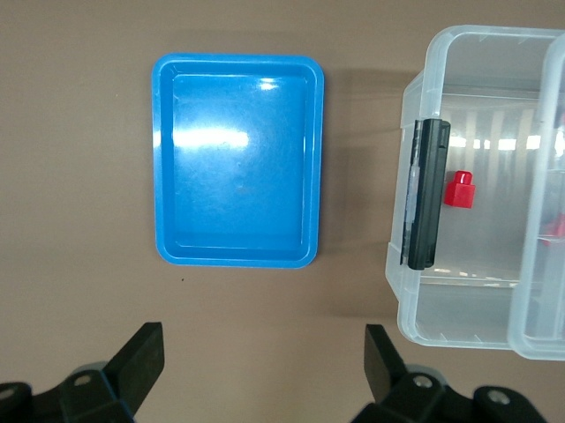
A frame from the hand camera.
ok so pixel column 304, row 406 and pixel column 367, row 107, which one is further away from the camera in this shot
pixel column 304, row 406

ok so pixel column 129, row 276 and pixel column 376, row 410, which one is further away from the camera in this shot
pixel column 129, row 276

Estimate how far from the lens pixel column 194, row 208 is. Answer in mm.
~578 mm

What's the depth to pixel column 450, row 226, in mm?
~580 mm

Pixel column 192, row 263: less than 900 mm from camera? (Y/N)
Y

